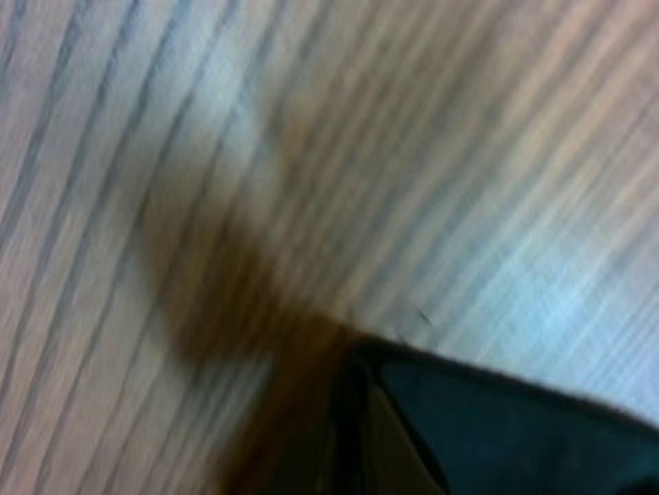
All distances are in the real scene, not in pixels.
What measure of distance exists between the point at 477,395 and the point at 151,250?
106 mm

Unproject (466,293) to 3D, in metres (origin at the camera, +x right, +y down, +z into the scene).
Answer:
(0.041, 0.014, 0.131)

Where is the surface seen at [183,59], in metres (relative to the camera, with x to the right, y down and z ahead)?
(-0.036, -0.046, 0.110)

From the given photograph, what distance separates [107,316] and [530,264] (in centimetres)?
12.3

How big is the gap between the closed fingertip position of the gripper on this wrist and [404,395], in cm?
4.7

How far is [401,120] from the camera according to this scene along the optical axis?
117 mm

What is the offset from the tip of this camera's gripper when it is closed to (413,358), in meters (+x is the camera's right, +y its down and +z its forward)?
(0.022, -0.001, 0.040)

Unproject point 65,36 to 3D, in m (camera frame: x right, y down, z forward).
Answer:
(-0.062, -0.050, 0.107)

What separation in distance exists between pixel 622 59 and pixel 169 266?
0.135 metres

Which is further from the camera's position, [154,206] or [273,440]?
[273,440]

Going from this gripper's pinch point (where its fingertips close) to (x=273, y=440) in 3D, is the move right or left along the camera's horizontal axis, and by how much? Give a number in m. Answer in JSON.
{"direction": "left", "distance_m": 0.021}

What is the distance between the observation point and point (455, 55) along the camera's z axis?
11.3cm

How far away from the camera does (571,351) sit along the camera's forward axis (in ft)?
0.457

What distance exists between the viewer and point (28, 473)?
0.458 ft

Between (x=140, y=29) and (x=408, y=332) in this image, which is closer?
(x=140, y=29)

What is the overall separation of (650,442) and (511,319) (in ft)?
0.242

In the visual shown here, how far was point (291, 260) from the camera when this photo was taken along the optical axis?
125 millimetres

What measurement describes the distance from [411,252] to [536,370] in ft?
0.195

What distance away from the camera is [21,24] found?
0.106 metres

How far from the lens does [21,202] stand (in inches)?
4.60

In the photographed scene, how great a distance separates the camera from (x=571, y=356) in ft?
0.460

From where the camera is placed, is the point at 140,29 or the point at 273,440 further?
the point at 273,440

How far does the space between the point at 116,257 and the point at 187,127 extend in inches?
1.59

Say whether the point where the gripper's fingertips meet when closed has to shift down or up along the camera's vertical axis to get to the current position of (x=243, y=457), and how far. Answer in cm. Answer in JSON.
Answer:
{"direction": "down", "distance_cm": 3.2}

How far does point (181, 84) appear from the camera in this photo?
111 millimetres
